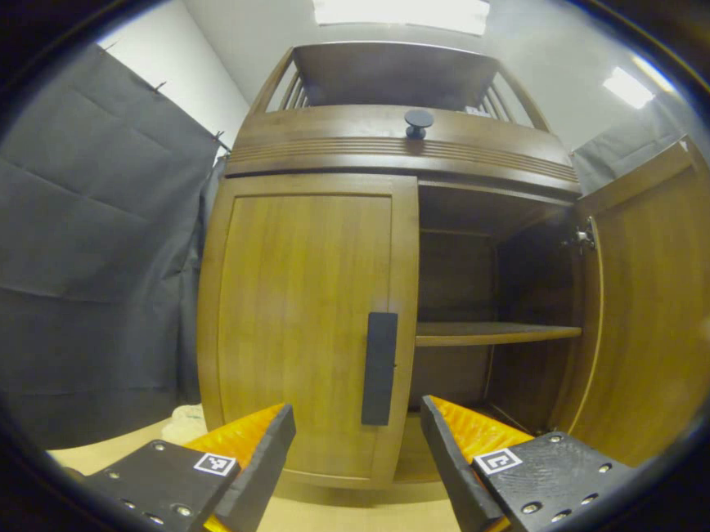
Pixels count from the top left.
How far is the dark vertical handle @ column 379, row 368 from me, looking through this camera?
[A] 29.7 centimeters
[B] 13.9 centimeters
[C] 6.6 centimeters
[C] 6.6 centimeters
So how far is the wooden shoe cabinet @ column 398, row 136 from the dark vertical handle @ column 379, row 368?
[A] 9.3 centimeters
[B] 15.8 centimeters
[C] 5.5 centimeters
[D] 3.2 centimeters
[A] 9.3 centimeters
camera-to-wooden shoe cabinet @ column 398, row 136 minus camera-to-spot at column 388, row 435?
2.1 centimeters.
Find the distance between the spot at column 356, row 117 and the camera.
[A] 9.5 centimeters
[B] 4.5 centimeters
[A] 9.5 centimeters
